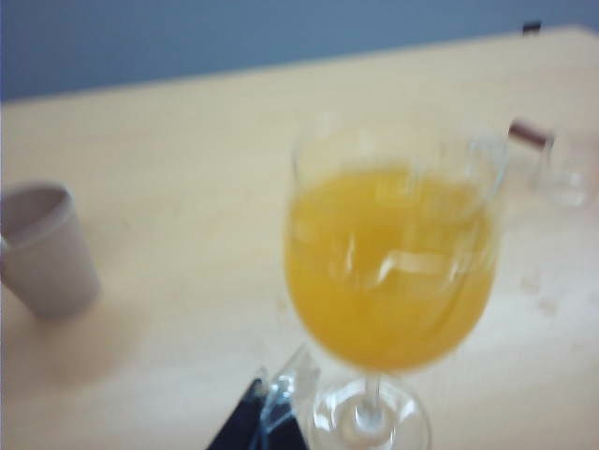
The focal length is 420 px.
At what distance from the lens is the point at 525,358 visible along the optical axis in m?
0.287

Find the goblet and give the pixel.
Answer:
[389,272]

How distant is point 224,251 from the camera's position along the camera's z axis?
38.3 cm

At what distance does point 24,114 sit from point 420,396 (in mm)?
672

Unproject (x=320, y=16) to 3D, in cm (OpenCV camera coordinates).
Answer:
(2.2, -34.9, 71.2)

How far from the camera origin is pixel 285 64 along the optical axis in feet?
2.434

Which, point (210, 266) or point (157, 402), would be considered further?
point (210, 266)

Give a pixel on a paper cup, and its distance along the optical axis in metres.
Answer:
(48, 249), 0.294 metres

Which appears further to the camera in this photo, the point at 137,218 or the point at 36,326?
the point at 137,218

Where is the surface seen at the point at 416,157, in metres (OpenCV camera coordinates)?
(0.126, -0.078, 0.489)

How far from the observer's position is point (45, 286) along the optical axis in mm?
310

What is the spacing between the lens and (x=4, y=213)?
322mm

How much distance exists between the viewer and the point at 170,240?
0.398 metres

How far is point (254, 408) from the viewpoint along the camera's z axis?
8.8 cm

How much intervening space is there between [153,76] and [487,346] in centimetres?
66.0

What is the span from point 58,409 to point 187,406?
85 mm

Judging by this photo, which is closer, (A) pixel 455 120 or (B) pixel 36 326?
(B) pixel 36 326

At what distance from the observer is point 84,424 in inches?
10.51

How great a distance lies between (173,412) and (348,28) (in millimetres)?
671
